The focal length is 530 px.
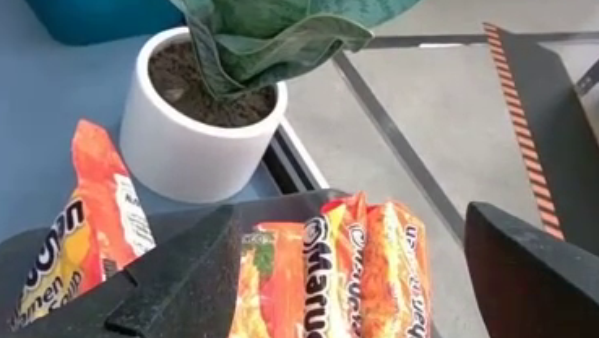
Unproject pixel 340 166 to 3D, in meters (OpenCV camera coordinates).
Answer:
(0.125, -0.009, 1.626)

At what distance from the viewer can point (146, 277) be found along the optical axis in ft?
0.247

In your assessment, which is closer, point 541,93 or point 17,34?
point 17,34

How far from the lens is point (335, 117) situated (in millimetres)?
1751

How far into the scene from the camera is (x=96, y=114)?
0.374 meters

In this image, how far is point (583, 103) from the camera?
98.03 inches

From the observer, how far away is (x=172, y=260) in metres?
0.080

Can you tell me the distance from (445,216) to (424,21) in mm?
1115

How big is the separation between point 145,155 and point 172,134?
0.036 metres

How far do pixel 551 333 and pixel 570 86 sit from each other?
9.289 ft

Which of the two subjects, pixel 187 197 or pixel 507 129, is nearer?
pixel 187 197

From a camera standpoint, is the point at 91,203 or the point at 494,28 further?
the point at 494,28

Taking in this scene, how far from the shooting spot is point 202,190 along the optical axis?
34.8cm

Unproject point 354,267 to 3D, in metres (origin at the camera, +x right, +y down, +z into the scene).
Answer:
(0.025, 0.044, 0.242)

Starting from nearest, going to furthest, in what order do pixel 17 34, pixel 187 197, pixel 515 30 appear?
pixel 187 197 < pixel 17 34 < pixel 515 30

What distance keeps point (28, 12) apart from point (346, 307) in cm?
34.4

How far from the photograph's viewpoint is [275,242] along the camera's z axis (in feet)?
0.725

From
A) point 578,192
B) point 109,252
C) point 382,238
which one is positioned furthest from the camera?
point 578,192

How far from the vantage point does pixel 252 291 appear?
8.00 inches

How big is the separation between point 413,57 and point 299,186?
1901mm

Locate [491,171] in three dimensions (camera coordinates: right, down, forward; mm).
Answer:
(692, 8, 1889)

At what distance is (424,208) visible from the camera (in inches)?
64.78

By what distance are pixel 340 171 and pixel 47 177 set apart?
51.57 inches
